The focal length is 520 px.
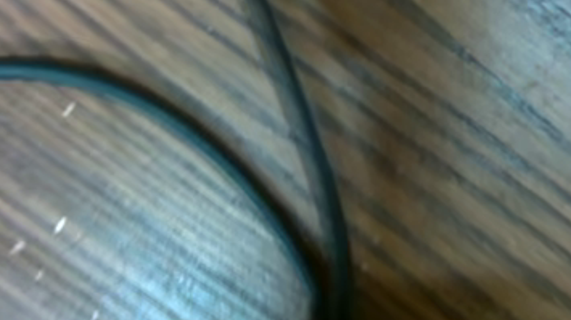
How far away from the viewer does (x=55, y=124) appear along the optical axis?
101 mm

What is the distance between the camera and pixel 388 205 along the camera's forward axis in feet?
0.30

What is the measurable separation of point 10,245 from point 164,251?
0.03 metres

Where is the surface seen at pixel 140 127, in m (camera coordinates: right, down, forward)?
(-0.026, -0.006, 0.098)

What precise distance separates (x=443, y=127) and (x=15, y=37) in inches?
3.07

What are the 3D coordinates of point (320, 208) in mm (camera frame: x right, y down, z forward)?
(7, 9, 94)

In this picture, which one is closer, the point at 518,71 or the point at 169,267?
the point at 518,71

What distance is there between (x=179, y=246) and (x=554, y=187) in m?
0.07

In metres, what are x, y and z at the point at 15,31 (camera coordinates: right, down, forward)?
(-0.048, -0.023, 0.099)

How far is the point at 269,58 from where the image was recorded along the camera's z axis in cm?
9.0

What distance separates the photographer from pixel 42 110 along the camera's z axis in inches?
3.99

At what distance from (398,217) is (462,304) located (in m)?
0.02

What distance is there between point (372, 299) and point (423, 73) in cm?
4.2

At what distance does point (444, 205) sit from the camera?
0.291 ft

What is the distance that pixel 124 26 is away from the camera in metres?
0.10

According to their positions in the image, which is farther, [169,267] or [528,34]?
[169,267]

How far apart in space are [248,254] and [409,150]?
0.04 m

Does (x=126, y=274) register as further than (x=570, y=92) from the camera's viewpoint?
Yes

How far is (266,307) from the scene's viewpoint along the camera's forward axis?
0.329 ft

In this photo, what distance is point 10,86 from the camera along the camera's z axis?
10.2 centimetres

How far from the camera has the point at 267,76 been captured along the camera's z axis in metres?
0.09
